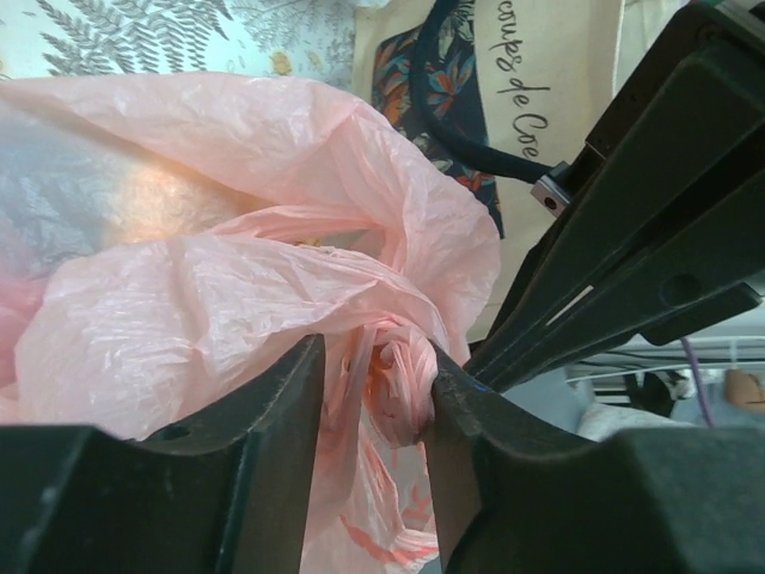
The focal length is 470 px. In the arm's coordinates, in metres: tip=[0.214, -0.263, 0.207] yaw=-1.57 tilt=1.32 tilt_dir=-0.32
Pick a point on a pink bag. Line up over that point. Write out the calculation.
Pink bag: at (147, 329)
Spot straight below the gripper: (368, 348)
Offset right in the picture: about -0.051 m
Offset up in the picture: about 0.003 m
Picture right, in the arm's axes = (cos(yaw), sin(yaw)) = (cos(-1.57), sin(-1.57)) = (0.001, -1.000)
Picture up, in the arm's axes = (-sin(yaw), cos(yaw)) = (1.000, 0.001)
Move = offset right * picture right + offset up * picture up = -0.051 * (0.001, -1.000) + 0.003 * (1.000, 0.001) = (0.003, 0.051) m
Goal = tip + move = (0.214, -0.263) + (0.003, 0.051) = (0.217, -0.212) m
Distance to move = sqrt(0.003^2 + 0.051^2) = 0.051 m
Lined up before moving (within 0.02 m)? 0.051 >= 0.02, so no
